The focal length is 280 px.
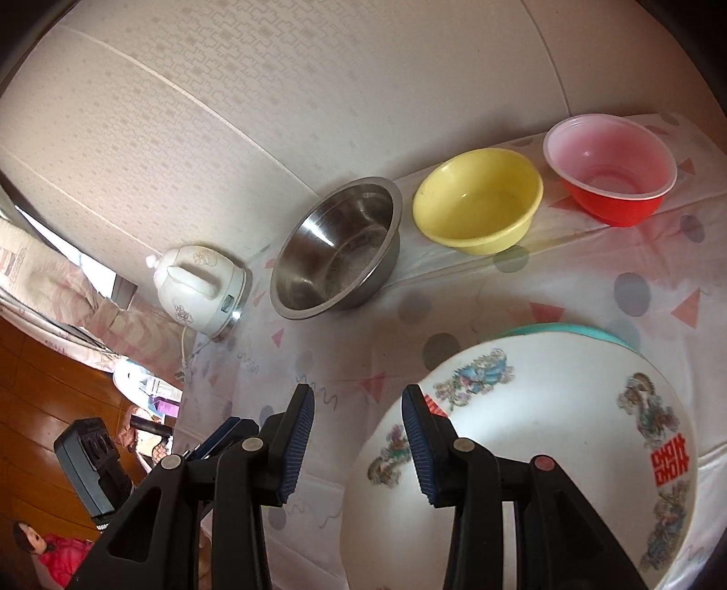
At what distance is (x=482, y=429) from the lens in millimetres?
139

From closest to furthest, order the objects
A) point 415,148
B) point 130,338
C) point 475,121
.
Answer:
1. point 475,121
2. point 415,148
3. point 130,338

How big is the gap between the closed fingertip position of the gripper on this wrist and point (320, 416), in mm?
139

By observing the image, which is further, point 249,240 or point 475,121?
point 249,240

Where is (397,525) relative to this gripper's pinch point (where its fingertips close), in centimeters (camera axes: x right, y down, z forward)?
(2.3, 8.9, 0.4)

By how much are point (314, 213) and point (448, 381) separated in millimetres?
270

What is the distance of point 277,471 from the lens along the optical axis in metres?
0.07

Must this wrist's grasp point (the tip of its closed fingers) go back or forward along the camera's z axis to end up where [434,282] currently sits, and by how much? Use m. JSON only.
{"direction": "forward", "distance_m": 0.106}

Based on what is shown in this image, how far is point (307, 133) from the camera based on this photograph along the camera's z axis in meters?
0.32

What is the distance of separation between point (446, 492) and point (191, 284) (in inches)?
18.15

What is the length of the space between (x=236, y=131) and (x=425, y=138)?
26.5cm

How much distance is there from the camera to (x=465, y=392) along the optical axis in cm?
14.4

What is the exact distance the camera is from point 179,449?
43.8 cm

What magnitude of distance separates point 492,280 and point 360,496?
0.18 meters

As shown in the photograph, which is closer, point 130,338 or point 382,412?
point 382,412

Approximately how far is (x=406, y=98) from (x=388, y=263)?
0.23 metres

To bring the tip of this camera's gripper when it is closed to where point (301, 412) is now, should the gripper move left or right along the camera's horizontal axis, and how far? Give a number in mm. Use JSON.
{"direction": "left", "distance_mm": 21}

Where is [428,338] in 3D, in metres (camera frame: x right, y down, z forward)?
(0.055, 0.018, 0.216)

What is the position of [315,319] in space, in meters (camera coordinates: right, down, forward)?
(-0.049, 0.004, 0.319)

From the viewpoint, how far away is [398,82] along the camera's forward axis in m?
0.24

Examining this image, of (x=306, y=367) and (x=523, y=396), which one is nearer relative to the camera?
(x=523, y=396)

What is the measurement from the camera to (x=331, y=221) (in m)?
0.33

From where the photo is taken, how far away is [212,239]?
0.51 meters

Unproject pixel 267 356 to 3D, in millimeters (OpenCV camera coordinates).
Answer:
(-119, 53, 352)

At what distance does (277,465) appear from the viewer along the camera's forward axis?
0.07 metres

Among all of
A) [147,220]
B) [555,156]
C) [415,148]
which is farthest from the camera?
[147,220]

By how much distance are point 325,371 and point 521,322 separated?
18.4 cm
